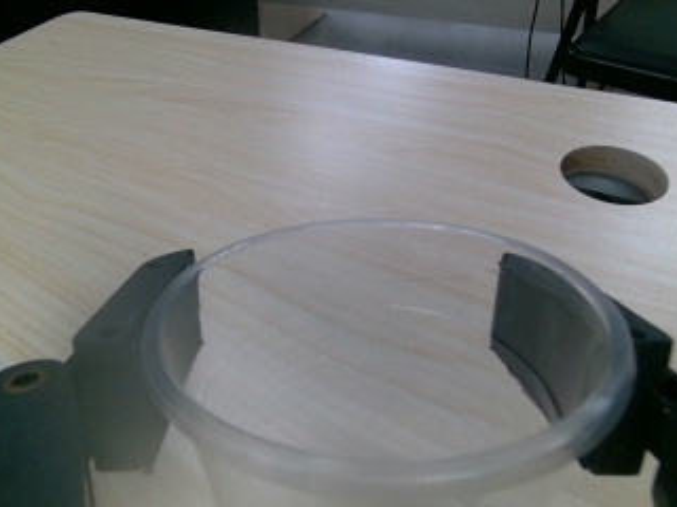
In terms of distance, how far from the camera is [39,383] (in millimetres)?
62

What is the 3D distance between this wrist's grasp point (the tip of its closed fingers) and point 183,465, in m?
0.097

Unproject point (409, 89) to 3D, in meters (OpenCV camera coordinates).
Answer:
(0.049, -0.115, 0.325)

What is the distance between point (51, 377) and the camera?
0.063m

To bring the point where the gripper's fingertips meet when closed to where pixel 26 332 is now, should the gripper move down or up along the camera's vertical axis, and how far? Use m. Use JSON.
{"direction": "down", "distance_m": 0.030}

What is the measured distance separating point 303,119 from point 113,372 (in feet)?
0.858

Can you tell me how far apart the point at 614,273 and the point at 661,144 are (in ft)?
0.357

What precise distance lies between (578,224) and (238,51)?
30.3 cm

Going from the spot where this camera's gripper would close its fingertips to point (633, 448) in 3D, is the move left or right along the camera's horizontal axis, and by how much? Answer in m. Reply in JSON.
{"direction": "right", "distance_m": 0.048}

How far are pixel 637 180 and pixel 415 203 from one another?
0.426 ft

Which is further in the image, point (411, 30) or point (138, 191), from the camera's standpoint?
point (411, 30)

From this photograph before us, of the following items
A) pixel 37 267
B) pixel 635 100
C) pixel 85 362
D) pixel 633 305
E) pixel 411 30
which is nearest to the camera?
pixel 85 362

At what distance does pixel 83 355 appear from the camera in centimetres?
6.9

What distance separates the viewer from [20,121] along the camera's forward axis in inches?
12.99

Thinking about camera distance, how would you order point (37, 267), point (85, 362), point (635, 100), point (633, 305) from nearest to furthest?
point (85, 362) < point (633, 305) < point (37, 267) < point (635, 100)

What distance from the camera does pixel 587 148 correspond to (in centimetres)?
27.0

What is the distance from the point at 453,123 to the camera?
29.3cm

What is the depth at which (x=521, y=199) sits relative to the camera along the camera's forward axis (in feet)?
0.793

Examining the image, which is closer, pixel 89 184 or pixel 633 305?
pixel 633 305

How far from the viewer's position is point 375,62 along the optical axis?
14.07 inches

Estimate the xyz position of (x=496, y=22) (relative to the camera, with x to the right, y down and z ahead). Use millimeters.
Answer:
(470, -697, 1410)

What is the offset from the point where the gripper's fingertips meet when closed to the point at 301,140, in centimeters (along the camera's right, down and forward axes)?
(-2.5, -7.8, 17.7)

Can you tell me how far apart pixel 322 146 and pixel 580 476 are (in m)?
0.211

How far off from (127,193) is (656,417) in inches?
10.34

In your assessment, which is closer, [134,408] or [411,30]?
[134,408]

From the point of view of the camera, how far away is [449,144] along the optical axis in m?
0.278

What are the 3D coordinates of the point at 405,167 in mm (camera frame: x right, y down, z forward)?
(37, -49, 265)
